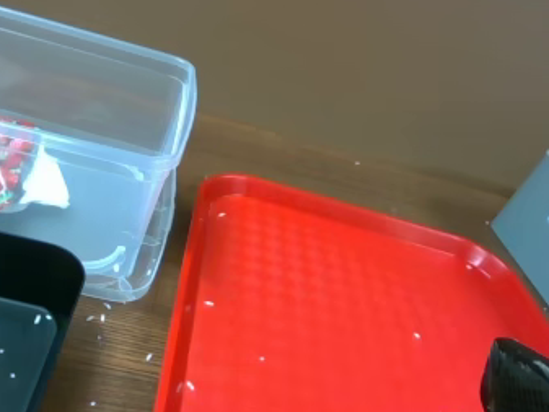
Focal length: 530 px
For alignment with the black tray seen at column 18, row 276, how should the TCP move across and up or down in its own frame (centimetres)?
Shift 12.1 centimeters left and 11.0 centimeters down.

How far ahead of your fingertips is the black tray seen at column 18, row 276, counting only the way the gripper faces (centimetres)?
Looks like 17.5 centimeters.

